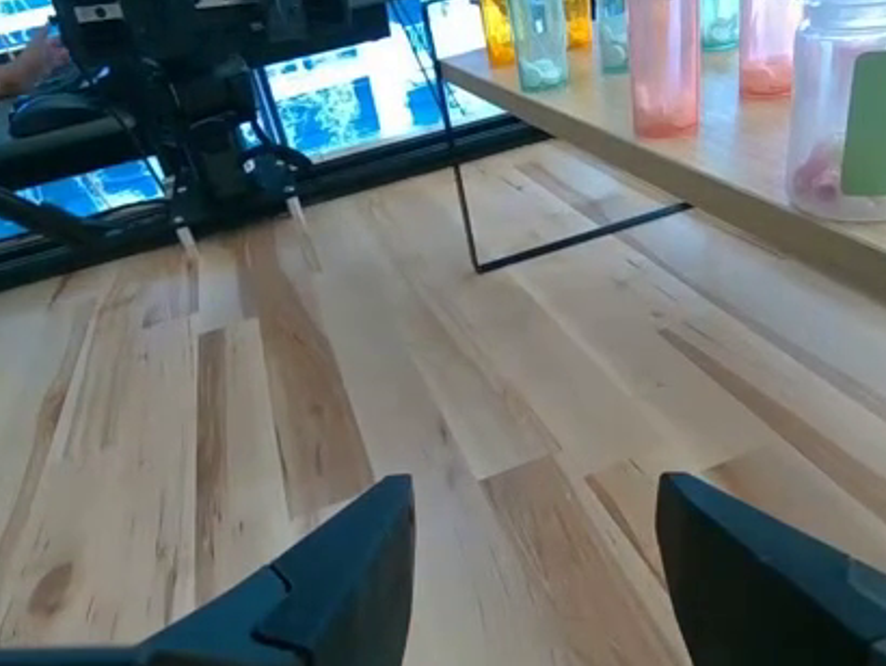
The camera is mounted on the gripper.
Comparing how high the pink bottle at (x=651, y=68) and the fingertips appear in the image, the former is higher.
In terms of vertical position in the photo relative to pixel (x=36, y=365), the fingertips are further down.
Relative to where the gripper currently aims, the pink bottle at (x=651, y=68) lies 1.8 in to the right and 2.8 in up.
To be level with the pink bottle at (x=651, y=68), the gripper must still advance 6.0 in.
